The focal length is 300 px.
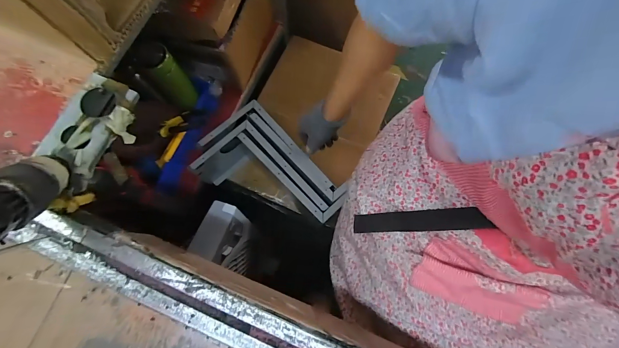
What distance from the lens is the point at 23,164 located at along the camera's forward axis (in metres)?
0.26

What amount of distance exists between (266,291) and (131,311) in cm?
12.7

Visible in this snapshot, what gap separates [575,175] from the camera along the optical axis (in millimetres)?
145

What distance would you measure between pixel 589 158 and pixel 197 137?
0.64 metres

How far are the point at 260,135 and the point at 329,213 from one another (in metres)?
0.22

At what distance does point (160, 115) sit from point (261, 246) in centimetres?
46.0

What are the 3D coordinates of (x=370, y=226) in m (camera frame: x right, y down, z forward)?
(0.078, 0.066, 0.379)

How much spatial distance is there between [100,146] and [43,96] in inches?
3.67

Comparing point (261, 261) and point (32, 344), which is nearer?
point (32, 344)

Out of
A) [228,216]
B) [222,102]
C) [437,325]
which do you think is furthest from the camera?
[222,102]

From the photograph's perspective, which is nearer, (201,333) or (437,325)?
(201,333)

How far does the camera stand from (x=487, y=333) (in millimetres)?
349

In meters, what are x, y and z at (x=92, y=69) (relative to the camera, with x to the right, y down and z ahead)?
(-0.248, -0.119, 0.342)

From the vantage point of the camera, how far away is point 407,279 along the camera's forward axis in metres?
0.35

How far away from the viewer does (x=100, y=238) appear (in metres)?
0.29

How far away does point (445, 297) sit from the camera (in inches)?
14.04

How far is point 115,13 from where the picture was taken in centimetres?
35.1

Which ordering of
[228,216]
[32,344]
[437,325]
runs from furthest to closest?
[228,216] → [437,325] → [32,344]

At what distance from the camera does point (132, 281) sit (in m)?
0.28

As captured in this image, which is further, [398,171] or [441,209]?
[398,171]

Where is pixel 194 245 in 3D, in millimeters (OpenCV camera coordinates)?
(-202, 125, 525)

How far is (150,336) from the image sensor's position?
274mm

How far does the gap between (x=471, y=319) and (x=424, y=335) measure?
0.191 feet
